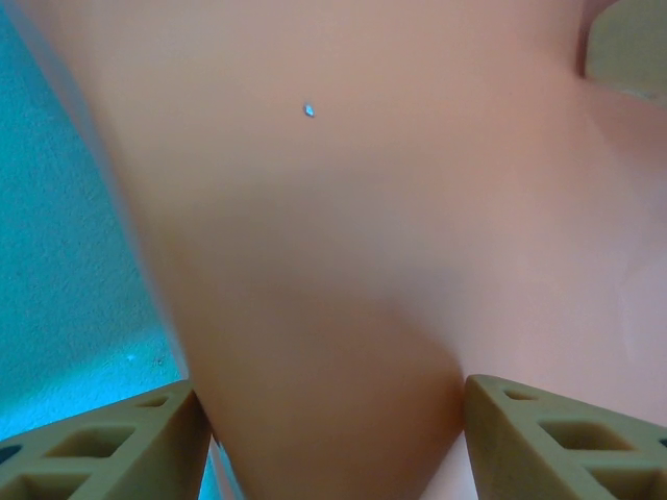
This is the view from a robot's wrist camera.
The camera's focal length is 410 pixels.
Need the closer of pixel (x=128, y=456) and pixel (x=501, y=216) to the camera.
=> pixel (x=128, y=456)
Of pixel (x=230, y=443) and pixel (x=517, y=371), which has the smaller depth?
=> Pixel (x=230, y=443) is nearer.
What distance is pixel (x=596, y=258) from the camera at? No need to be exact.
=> Around 4 inches.
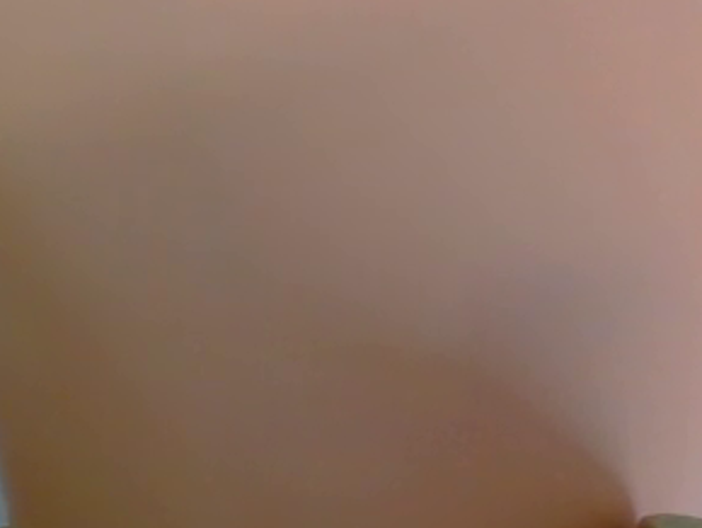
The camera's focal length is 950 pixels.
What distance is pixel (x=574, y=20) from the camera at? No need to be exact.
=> Around 4 inches.
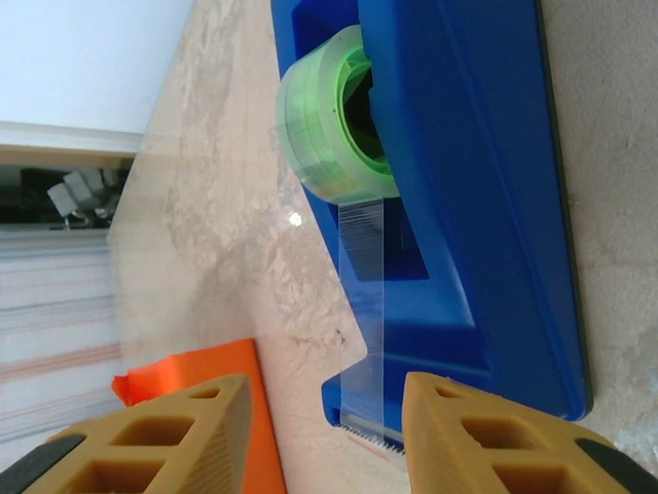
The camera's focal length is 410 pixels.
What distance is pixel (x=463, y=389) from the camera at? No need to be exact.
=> Around 3 inches.
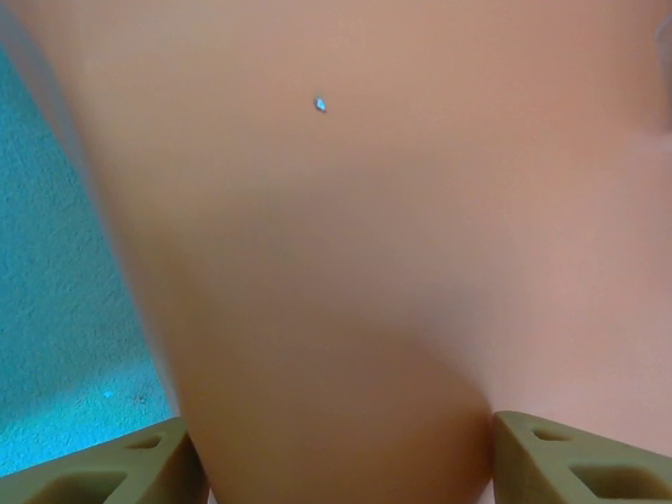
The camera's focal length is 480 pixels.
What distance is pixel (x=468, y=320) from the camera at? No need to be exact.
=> Around 4 inches.
